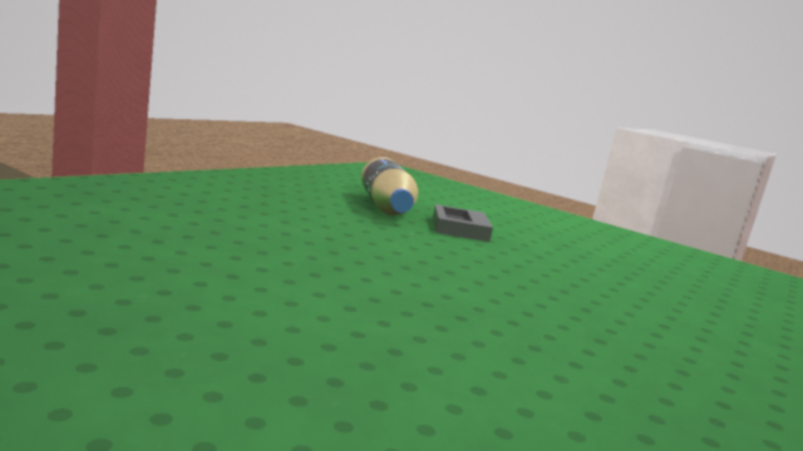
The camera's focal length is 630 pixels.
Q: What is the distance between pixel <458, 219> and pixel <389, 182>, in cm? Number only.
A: 10.7
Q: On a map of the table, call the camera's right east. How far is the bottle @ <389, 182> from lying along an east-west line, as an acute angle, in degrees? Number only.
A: 77
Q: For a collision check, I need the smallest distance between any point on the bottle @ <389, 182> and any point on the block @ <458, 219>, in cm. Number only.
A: 3.0
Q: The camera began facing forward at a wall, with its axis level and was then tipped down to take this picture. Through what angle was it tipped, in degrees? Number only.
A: 14
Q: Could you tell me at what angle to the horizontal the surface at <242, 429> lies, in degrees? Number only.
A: 0
